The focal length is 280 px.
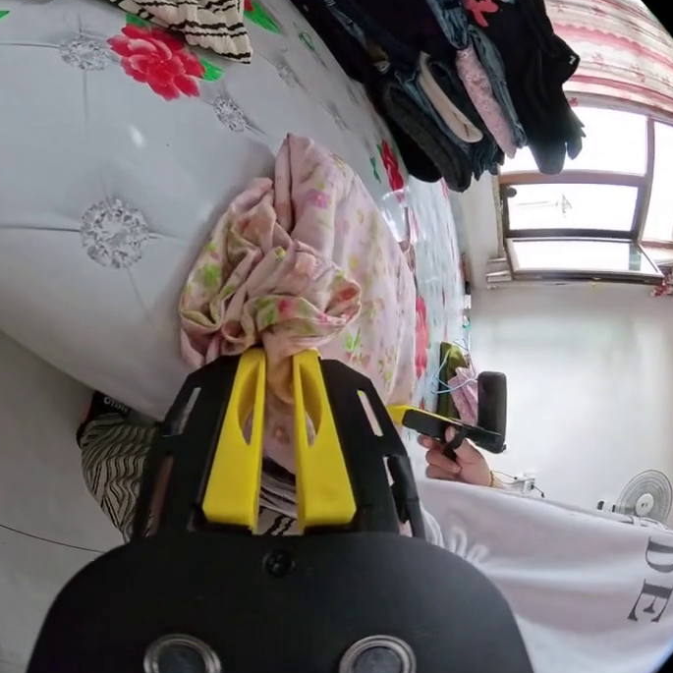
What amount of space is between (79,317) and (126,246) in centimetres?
4.3

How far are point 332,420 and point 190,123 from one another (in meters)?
0.20

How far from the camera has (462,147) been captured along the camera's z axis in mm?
605

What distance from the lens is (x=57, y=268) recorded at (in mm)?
79

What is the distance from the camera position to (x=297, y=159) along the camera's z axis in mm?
187

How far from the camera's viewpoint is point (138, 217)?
0.11 m

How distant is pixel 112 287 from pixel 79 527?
1.01 meters

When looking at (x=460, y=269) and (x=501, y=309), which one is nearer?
(x=460, y=269)

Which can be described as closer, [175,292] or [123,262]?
[123,262]

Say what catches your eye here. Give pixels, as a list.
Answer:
- flowered bed [8,163]
- pink floral dress [304,262]

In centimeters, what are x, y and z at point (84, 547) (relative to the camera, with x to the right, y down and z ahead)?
(-78.4, 69.9, 47.1)

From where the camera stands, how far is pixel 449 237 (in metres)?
1.53

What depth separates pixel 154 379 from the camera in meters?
0.12

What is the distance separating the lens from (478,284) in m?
2.58

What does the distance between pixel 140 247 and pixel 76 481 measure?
93.3 centimetres

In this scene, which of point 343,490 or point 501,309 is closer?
point 343,490

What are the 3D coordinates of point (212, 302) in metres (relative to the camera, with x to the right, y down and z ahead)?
(-0.066, -0.019, 0.139)

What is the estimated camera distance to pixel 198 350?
0.13 m
